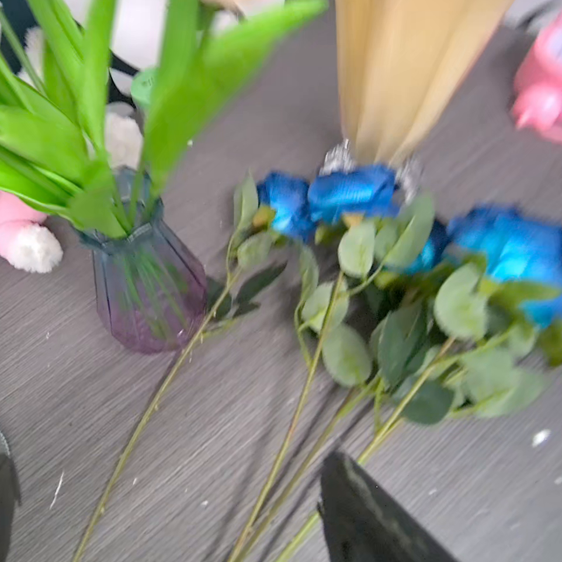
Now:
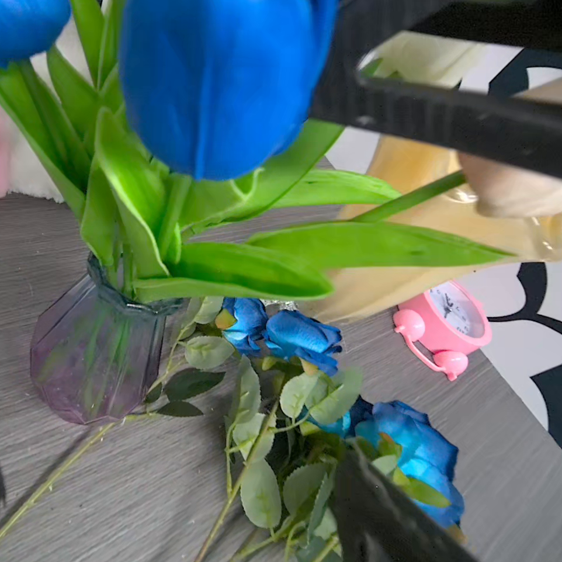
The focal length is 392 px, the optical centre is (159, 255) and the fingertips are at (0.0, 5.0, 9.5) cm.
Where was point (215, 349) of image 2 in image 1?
[260, 245]
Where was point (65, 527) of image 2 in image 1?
[177, 433]
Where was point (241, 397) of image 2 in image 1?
[303, 277]
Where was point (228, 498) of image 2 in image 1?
[310, 370]
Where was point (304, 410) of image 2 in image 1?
[376, 262]
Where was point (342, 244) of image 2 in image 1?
[179, 111]
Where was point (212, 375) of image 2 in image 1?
[276, 270]
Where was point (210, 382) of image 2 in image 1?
[270, 277]
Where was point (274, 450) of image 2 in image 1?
[351, 311]
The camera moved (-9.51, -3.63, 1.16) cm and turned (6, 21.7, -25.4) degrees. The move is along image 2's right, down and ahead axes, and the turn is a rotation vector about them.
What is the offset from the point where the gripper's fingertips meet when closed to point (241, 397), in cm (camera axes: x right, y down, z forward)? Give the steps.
Same point in image 1: (303, 277)
Lens distortion: small
With the camera's turn undone = (303, 277) rotated by (-6, -21.7, 25.4) degrees = (123, 341)
Disparity in x = 123 - 241 = -118 px
Pixels from centre = 123 - 159 = -36 px
Depth = (focal length * move right - pixels from centre * move ahead) / disparity = (392 * (-9.51) - (-36) * 1.16) / (-118) = (-3727.92 - (-41.76)) / (-118) = -3686.16 / (-118) = 31.2 cm
Right of the camera ~ 6.5 cm
Down from the camera ~ 10.6 cm
Offset = (right, down, depth) - fingertips = (6.5, 10.6, 31.2) - (0.0, 5.0, 9.5) = (6.5, 5.6, 21.7) cm
Would the fingertips close on that exact spot? no
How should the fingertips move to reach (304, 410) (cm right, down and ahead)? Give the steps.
Same point in image 1: (376, 262)
Lens distortion: small
With the camera's turn undone = (376, 262) rotated by (-6, -21.7, 25.4) degrees = (186, 352)
Disparity in x = 186 - 304 = -118 px
Pixels from centre = 186 - 159 = 27 px
Depth = (focal length * move right - pixels from centre * move ahead) / disparity = (392 * (-9.51) - 27 * 1.16) / (-118) = (-3727.92 - 31.32) / (-118) = -3759.24 / (-118) = 31.9 cm
Right of the camera ~ 11.8 cm
Down from the camera ~ 11.9 cm
Offset = (right, down, depth) - fingertips = (11.8, 11.9, 31.9) - (0.0, 5.0, 9.5) = (11.8, 6.9, 22.4) cm
Would the fingertips close on that exact spot? no
